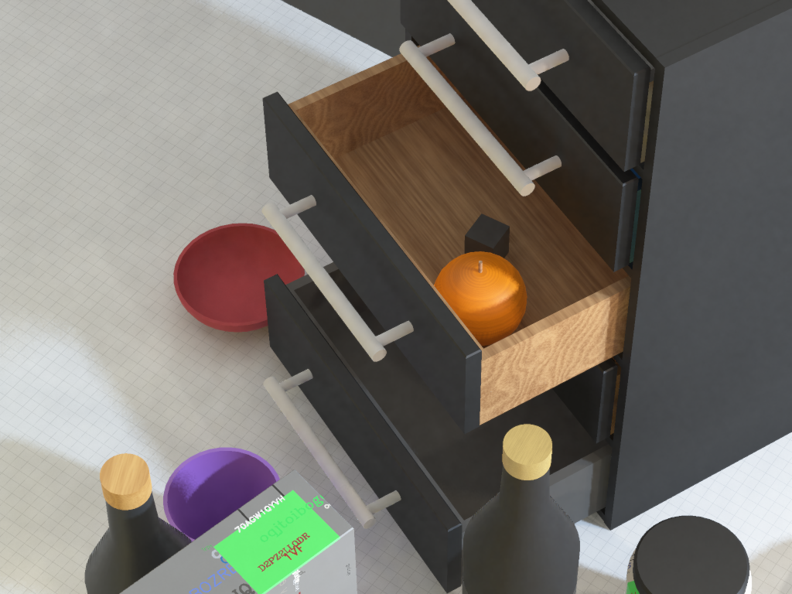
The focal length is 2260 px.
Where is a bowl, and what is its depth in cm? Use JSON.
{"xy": [232, 274], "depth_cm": 183.8}
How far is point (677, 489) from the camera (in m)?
1.70
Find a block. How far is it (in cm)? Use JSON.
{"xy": [488, 237], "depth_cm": 155.9}
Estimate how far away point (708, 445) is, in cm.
167.7
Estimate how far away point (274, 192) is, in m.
1.90
